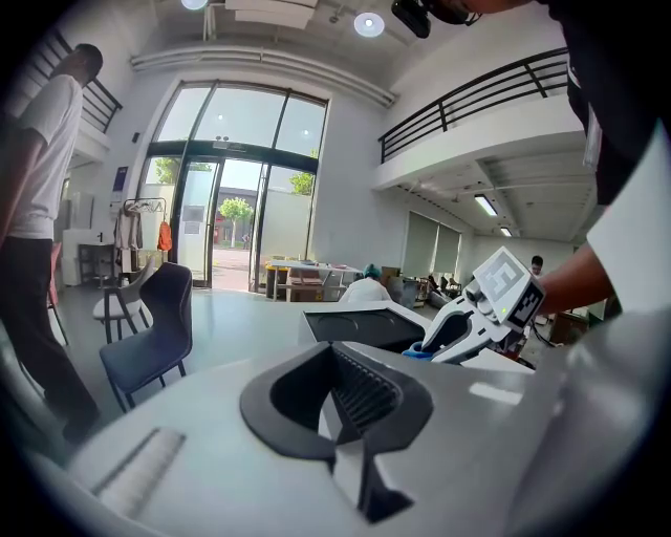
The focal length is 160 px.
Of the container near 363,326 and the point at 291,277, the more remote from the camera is the point at 291,277.
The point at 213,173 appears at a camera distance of 2.22 m.
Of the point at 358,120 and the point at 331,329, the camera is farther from the point at 358,120.
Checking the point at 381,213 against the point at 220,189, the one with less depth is the point at 220,189.
